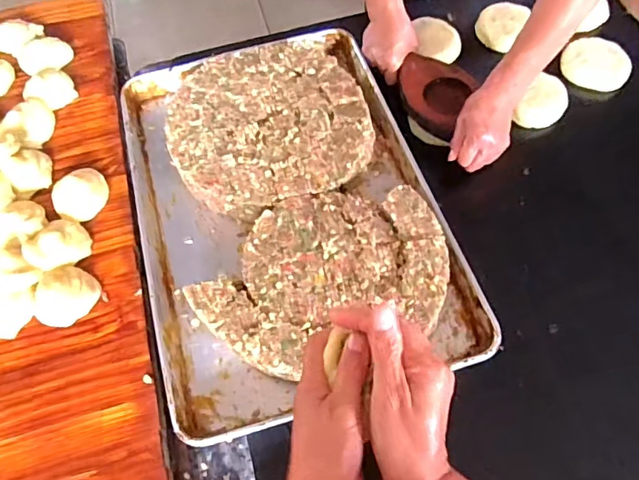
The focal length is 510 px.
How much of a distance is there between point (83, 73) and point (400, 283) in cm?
65.8

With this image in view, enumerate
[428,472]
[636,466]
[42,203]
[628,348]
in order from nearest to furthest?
[428,472] < [636,466] < [628,348] < [42,203]

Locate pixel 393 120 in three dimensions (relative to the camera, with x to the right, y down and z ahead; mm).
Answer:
(114, -185, 791)

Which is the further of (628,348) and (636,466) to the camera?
(628,348)

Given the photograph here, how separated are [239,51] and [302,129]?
0.672ft

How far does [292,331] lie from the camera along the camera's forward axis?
608 millimetres

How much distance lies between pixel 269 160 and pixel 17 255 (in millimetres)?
360

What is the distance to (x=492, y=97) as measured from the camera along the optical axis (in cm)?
74.5

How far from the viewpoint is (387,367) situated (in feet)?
1.138

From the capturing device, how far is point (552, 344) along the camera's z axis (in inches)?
26.20

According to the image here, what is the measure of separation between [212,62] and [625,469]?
79.4cm

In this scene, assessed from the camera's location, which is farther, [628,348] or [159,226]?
[159,226]

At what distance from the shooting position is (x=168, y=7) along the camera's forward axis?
213.2 cm

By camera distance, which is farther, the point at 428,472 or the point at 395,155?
the point at 395,155

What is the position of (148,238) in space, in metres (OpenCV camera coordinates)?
(-0.241, -0.003, 0.702)

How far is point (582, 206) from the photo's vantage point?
0.731 meters

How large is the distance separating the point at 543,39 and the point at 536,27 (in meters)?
0.019

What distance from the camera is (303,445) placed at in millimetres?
341

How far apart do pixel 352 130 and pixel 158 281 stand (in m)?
0.354

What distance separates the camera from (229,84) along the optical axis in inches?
31.73

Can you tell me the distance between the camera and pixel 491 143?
739mm

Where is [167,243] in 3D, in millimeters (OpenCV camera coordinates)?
(-224, 5, 733)

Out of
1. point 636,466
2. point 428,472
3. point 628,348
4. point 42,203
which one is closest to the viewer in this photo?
point 428,472
